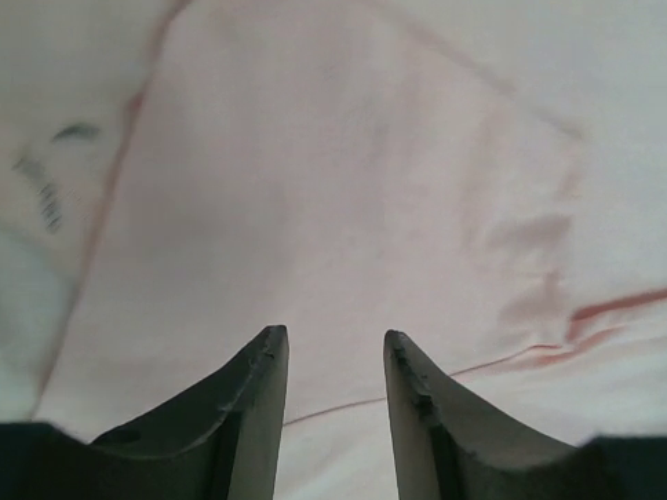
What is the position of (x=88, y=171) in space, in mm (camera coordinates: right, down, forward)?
(-75, -24, 166)

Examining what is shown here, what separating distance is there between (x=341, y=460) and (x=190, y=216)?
0.125 m

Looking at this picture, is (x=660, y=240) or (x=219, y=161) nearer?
(x=219, y=161)

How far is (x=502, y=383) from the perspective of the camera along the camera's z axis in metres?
0.253

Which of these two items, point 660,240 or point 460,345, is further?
point 660,240

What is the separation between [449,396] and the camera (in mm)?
94

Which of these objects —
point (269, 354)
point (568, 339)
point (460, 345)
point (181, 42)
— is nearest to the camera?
point (269, 354)

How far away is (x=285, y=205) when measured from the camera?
0.193 m

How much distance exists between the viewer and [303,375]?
0.210 meters

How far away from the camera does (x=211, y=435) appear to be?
0.073 meters

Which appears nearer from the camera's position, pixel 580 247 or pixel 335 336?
pixel 335 336

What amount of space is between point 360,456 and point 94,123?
16.9 centimetres

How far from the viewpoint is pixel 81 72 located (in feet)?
0.524

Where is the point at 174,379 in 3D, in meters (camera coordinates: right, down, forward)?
(-0.057, 0.046, 0.190)

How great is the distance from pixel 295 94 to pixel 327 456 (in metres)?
0.147

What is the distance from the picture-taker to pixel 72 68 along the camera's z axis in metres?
0.158

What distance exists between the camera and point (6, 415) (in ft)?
0.562

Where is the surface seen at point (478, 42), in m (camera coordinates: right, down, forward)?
(0.056, -0.080, 0.209)

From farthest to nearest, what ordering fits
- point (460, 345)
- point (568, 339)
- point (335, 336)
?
1. point (568, 339)
2. point (460, 345)
3. point (335, 336)

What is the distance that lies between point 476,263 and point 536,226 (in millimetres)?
36

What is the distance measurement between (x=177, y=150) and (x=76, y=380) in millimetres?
84

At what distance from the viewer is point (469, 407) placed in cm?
8.9
